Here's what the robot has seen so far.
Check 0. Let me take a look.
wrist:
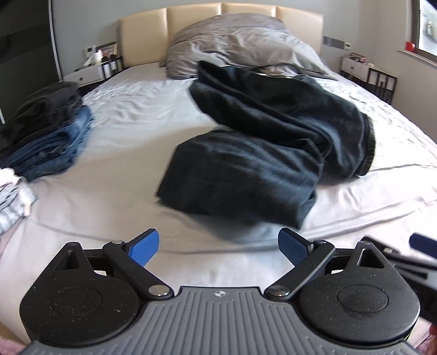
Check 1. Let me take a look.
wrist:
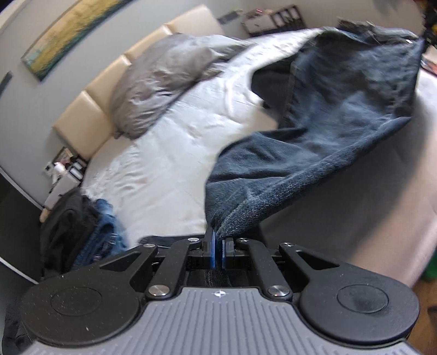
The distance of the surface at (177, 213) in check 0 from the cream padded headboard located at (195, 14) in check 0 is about 1.729 m.
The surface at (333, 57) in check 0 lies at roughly 1.518 m from the camera.
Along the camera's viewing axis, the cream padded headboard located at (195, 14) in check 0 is 1.254 m out.
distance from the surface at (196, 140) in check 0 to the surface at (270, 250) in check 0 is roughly 0.180 m
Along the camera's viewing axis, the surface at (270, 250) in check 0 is 0.240 m out.
